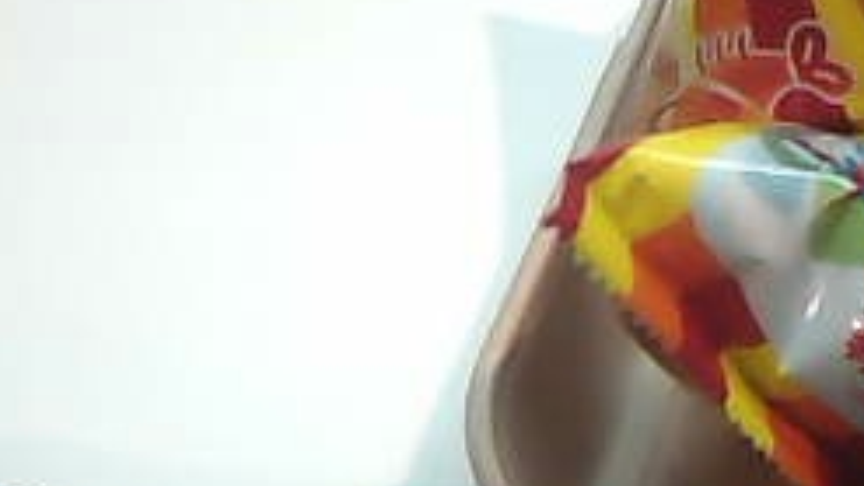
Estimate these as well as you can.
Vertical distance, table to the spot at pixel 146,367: 0 cm
